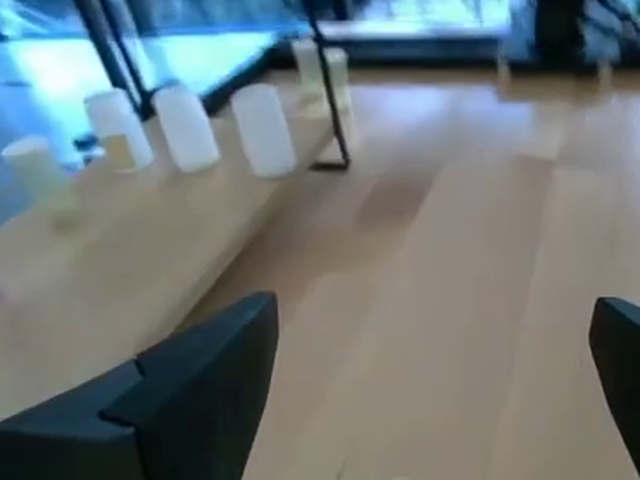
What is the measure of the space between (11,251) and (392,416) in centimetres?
28.7

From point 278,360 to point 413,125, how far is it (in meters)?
0.304

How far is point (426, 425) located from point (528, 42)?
489 mm

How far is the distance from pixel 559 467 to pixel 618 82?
44.5 cm

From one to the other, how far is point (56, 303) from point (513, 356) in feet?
0.878

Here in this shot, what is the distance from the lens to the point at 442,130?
52.6 cm

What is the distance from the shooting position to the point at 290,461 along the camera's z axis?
0.280 metres

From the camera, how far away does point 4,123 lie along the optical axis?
130.22 inches

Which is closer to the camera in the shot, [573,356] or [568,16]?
[573,356]

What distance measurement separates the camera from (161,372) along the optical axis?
7.5cm

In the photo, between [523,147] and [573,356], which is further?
[523,147]

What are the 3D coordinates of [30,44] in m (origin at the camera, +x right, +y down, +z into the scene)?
(-2.161, -1.475, 4.410)

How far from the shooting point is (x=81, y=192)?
1.488 ft

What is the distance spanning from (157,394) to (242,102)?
0.338 metres

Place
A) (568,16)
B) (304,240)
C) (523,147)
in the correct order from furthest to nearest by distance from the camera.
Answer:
(568,16), (523,147), (304,240)

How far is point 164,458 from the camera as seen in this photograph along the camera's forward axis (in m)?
0.067

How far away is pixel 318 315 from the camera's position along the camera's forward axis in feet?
1.178

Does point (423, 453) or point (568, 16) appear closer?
point (423, 453)

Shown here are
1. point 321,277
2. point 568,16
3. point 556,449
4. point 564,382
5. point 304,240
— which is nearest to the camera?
point 556,449

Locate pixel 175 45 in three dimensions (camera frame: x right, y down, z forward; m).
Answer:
(-0.922, -1.252, 3.685)

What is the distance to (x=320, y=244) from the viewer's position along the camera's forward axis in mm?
419

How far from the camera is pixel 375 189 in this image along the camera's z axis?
1.528 ft

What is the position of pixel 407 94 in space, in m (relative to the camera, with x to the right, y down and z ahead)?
(0.098, -0.162, 0.608)
